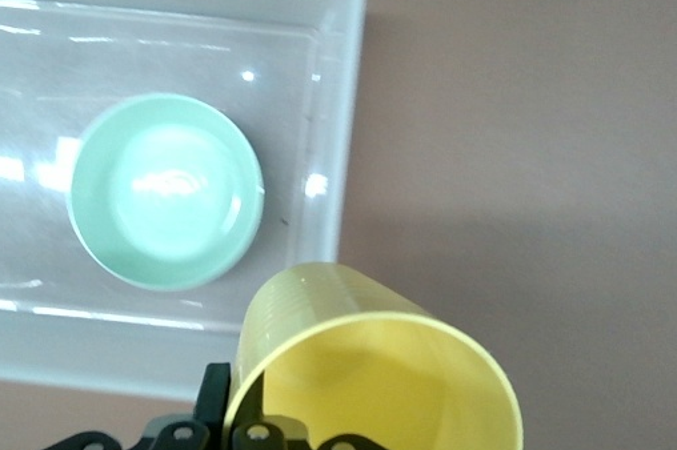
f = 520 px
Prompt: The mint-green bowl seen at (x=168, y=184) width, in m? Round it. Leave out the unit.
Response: 0.13

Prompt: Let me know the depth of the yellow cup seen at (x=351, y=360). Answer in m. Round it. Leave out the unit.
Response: 0.21

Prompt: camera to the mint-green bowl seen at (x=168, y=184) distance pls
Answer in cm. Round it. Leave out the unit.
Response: 36

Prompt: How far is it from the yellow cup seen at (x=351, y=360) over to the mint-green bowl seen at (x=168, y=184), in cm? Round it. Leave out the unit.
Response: 20

